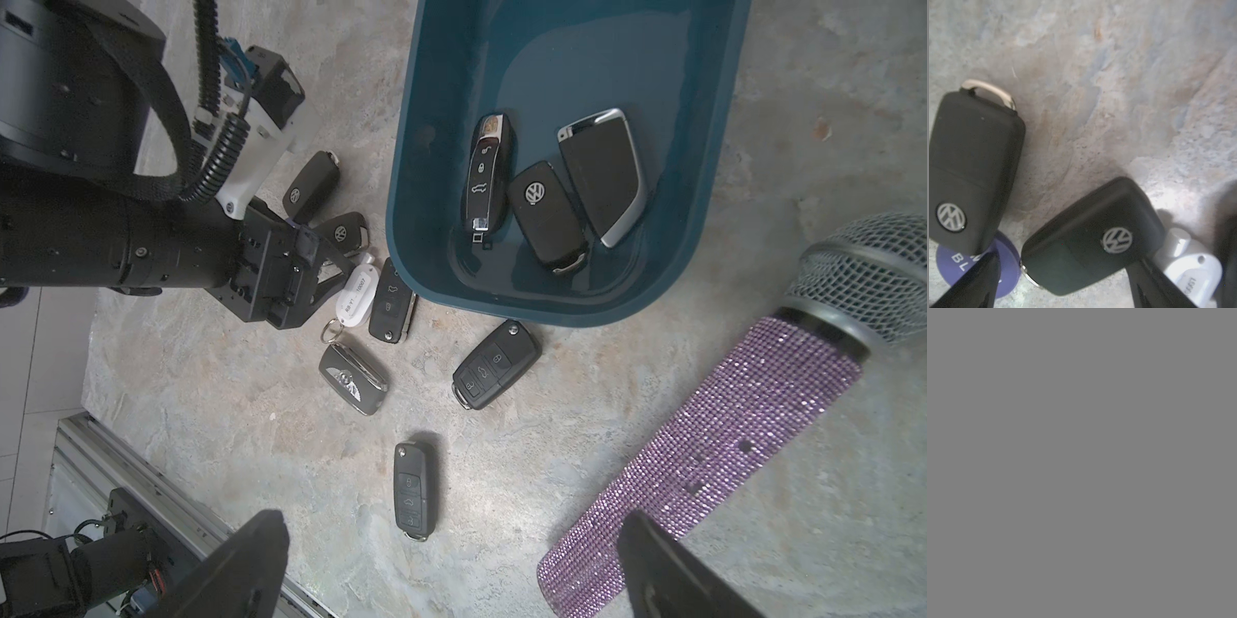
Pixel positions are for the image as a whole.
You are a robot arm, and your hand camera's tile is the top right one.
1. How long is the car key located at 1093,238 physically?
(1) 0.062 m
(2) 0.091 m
1
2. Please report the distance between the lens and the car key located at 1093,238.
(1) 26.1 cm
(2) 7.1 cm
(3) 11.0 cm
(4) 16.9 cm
2
